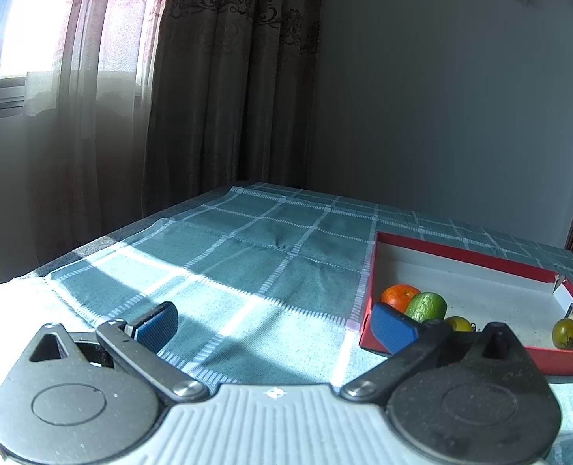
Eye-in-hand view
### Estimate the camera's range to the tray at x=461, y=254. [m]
0.343 m

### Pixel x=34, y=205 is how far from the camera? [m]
0.506 m

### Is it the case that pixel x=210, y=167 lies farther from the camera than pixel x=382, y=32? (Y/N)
N

